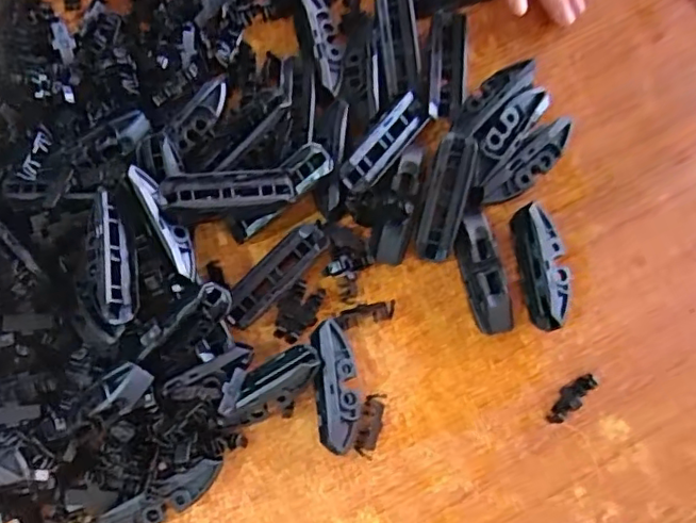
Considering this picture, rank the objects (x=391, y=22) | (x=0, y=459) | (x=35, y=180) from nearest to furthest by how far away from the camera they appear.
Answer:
(x=0, y=459) → (x=35, y=180) → (x=391, y=22)

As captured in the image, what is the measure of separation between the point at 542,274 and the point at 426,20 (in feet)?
0.558

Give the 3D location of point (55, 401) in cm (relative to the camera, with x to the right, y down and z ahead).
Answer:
(-15.2, 7.3, 31.5)

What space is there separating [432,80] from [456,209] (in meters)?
0.083

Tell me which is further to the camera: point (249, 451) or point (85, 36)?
point (85, 36)

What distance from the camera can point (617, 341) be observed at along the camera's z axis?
37.2 centimetres

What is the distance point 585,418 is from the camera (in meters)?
0.359

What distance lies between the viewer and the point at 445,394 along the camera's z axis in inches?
14.12

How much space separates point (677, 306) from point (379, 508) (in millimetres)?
211

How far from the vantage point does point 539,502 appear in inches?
13.69

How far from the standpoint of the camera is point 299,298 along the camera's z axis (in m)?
0.364

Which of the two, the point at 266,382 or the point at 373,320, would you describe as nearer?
the point at 266,382

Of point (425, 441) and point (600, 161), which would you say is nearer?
point (425, 441)

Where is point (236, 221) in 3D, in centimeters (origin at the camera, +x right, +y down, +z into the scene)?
(-6.6, -2.4, 36.8)

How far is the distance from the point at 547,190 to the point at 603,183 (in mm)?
35

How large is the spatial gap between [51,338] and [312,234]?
0.153 meters

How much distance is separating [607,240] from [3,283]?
1.129 feet

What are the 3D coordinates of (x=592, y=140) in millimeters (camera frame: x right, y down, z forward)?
(149, -74, 399)

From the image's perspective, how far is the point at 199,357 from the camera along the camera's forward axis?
0.342 metres

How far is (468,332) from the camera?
1.203 ft

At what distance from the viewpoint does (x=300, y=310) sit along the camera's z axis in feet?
1.183

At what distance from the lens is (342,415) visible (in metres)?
0.335

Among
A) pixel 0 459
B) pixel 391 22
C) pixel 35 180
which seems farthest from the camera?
pixel 391 22
